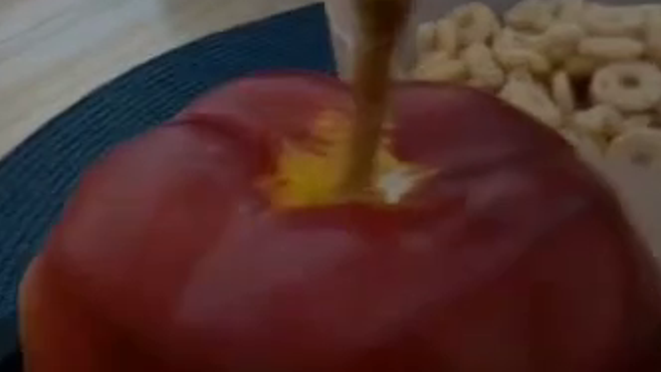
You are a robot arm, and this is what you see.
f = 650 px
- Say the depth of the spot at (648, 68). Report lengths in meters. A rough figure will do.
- Depth: 0.17 m.
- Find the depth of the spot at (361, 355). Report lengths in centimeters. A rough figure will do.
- Maybe 6 cm.
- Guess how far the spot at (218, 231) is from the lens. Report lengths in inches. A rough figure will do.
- Maybe 3 in.
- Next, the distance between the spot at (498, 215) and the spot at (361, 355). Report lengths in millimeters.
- Approximately 22 mm.
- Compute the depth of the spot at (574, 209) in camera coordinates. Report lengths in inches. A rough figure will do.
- Depth: 3 in.
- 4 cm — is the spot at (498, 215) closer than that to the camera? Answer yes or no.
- no
